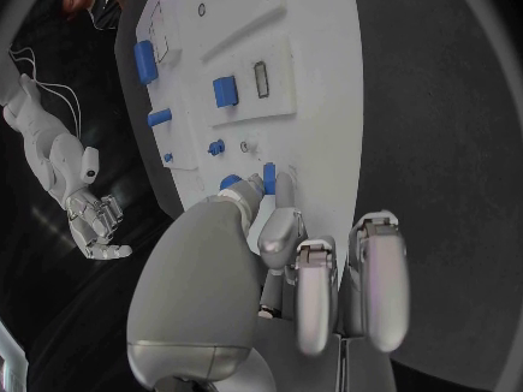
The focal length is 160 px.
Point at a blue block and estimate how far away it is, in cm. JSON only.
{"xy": [226, 91], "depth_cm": 12.9}
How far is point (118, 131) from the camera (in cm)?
75.1
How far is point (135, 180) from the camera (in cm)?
94.5
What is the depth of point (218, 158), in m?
0.215
